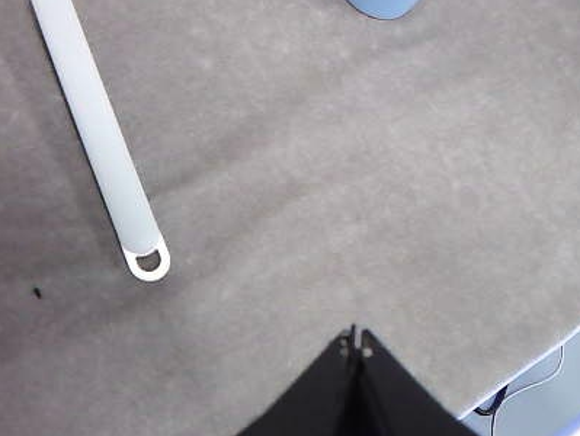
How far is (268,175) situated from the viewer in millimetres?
363

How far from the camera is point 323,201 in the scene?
36.5 cm

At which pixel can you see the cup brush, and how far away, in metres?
(89, 118), 0.331 metres

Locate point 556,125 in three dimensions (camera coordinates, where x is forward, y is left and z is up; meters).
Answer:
(0.441, -0.183, 0.064)

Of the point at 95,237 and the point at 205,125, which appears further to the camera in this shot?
the point at 205,125

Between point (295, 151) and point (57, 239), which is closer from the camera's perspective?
point (57, 239)

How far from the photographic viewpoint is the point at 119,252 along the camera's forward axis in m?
0.324

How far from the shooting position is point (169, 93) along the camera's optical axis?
368 millimetres

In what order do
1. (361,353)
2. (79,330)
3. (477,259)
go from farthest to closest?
(477,259), (79,330), (361,353)

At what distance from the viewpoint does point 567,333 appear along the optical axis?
37.3cm

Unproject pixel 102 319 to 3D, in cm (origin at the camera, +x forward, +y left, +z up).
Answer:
(30.9, 8.4, -4.6)

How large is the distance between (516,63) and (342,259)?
21.2 cm

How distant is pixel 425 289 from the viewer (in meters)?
0.360

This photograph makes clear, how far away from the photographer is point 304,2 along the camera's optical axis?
0.422m

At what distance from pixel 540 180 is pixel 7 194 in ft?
1.006

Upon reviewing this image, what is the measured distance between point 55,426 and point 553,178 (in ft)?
1.053

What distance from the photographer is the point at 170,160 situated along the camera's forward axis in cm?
35.1

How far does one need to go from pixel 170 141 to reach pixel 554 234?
0.781ft
